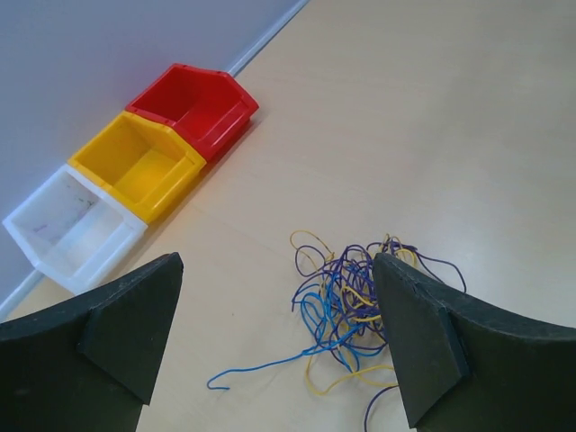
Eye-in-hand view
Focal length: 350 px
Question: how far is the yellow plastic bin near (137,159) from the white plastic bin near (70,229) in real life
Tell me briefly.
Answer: Estimated: 152 millimetres.

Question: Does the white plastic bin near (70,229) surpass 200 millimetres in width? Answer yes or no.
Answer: No.

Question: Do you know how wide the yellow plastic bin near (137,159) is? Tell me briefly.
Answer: About 119 millimetres, judging by the image.

